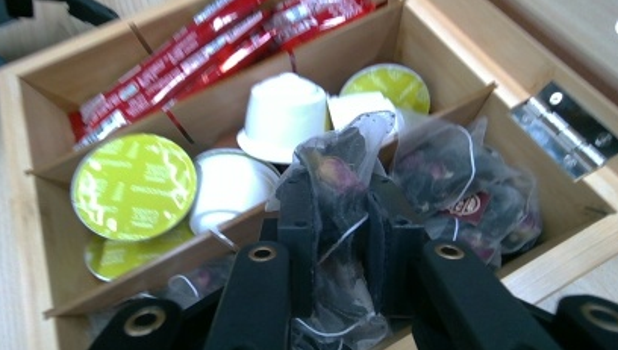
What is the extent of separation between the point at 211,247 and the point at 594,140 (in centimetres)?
16.3

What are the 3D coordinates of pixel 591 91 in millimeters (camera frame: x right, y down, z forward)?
(112, -33, 130)

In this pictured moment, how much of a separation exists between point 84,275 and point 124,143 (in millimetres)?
63

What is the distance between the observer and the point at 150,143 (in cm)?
15.9

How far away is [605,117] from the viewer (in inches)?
5.06

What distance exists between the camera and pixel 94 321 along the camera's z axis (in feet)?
0.439

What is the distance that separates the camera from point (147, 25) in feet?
0.626

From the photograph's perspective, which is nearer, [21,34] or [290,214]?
[290,214]

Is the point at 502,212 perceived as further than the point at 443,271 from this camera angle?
Yes

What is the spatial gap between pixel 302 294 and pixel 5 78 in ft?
0.696

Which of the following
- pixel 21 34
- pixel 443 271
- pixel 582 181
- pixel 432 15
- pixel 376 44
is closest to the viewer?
pixel 443 271

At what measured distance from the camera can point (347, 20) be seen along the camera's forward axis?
0.178m

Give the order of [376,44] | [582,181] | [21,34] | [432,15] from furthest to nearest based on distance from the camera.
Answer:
1. [21,34]
2. [376,44]
3. [432,15]
4. [582,181]

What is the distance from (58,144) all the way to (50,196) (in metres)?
0.045

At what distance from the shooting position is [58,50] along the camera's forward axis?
0.609 feet

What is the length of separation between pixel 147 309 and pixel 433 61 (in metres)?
0.171

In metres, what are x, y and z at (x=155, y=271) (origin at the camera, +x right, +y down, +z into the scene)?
(-0.063, 0.040, 0.133)

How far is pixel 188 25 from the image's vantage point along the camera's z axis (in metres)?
0.200

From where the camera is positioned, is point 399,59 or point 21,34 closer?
point 399,59

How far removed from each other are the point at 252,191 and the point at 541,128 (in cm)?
13.1

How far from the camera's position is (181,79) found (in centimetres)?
18.4

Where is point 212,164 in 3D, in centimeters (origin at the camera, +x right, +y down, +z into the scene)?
(-4.7, -0.5, 16.2)

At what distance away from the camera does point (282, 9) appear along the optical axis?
0.211m
